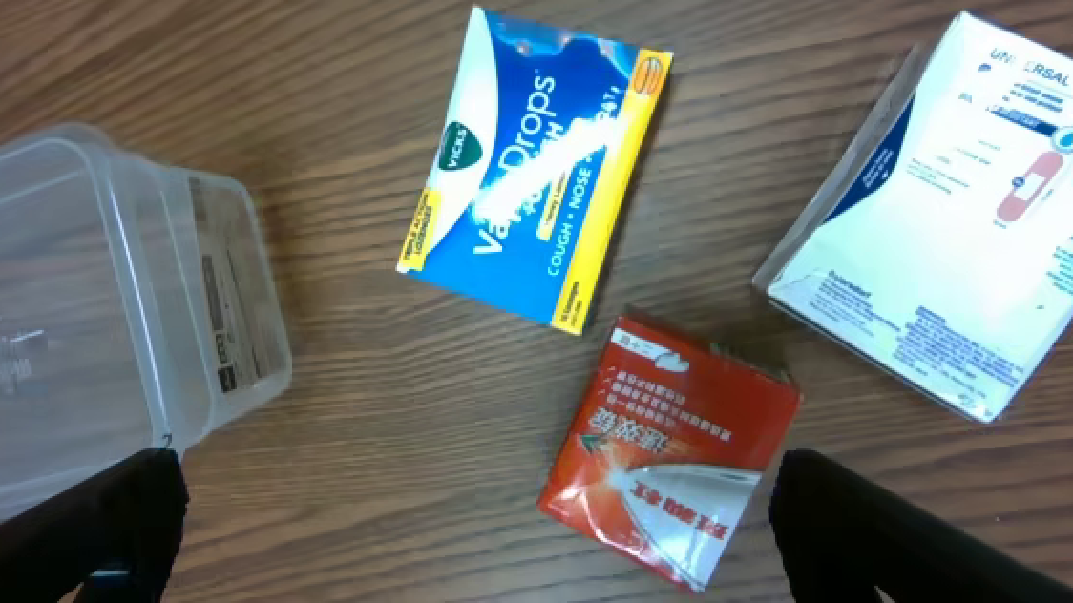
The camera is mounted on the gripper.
[request] How far do you reckon the white Universal box located at (926, 262) is from the container located at (69, 275), in centimetres?
[reply] 40.2 centimeters
[request] The container located at (69, 275) and the packet located at (686, 415): which of them is farther from the lens?
[reply] the container
[request] Would the packet located at (686, 415) go between two walls 3 centimeters apart? (Y/N)
[reply] N
